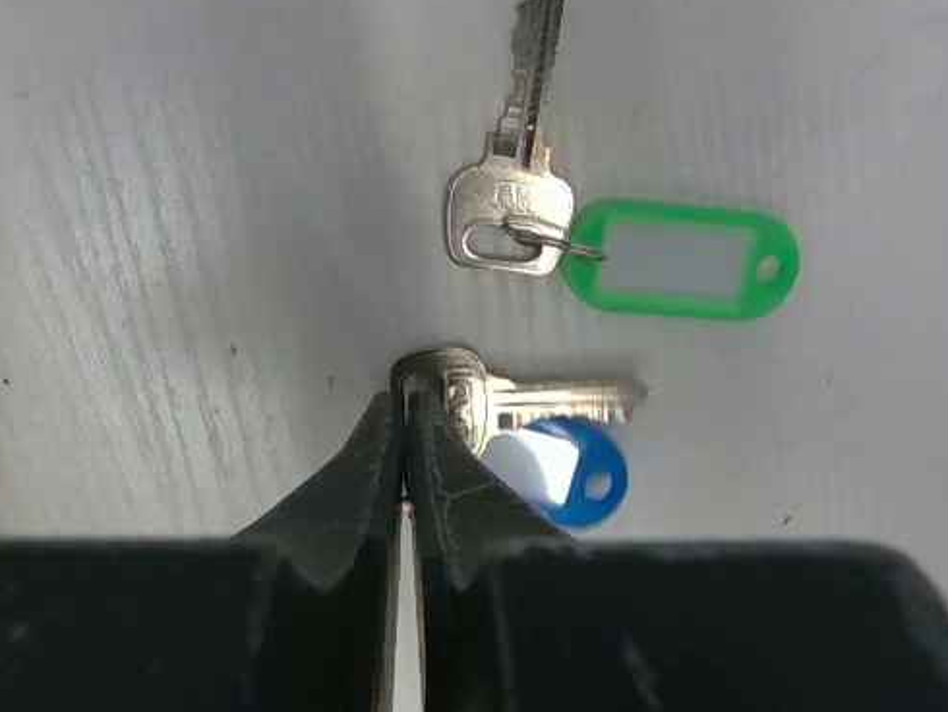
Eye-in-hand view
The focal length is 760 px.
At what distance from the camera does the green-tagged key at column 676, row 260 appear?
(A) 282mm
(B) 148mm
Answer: (B) 148mm
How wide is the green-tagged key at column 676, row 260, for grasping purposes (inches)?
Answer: 0.9in
